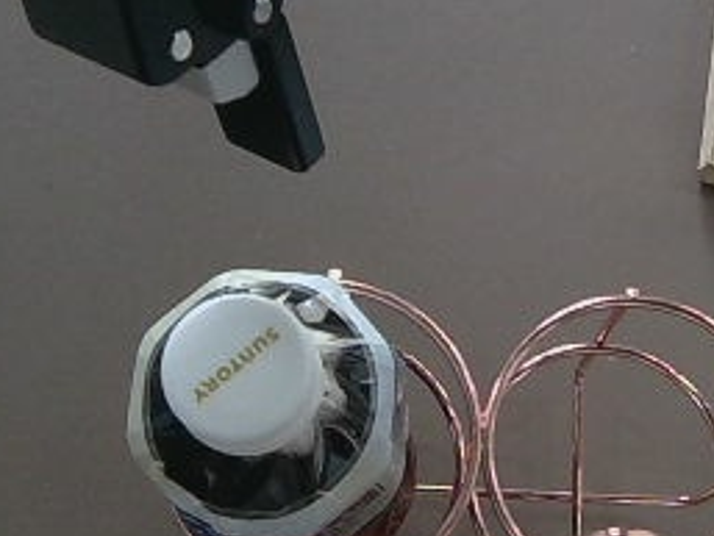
Operator: Estimate depth: point column 468, row 320. Measure in cm. Round it.
Robot: About 49 cm.
Operator: What's the distance to point column 443, row 87 from the camera position? Measure in cm. Round it.
Robot: Looks like 52 cm.
Operator: Point column 351, row 226 is how far from the camera? Measure in cm. Round it.
Robot: Somewhere near 50 cm.
Operator: What is the depth value of point column 645, row 259? Measure in cm. Round it.
Robot: It's about 50 cm away.
Operator: Need depth of point column 423, row 462 from the camera. Measure in cm. Round it.
Robot: Depth: 47 cm.
Operator: How far apart, point to point, are point column 351, row 226 and point column 423, row 462? Measure in cm. Round it.
Robot: My estimate is 10 cm.
Operator: What's the depth to point column 484, row 381? Measure in cm. Round it.
Robot: I'd estimate 48 cm.
Operator: Where along the depth axis is point column 45, row 68, counting from the camera? Measure in cm. Round it.
Robot: It's 51 cm away.
